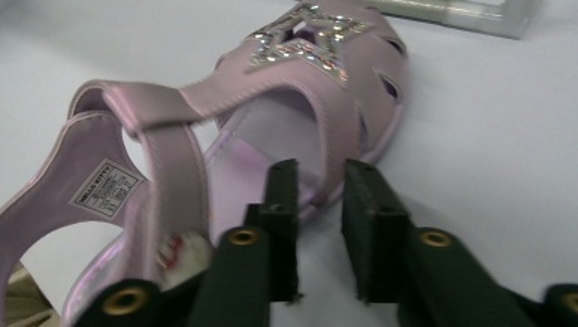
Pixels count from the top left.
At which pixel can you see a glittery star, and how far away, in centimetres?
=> (300, 45), 9.7 cm
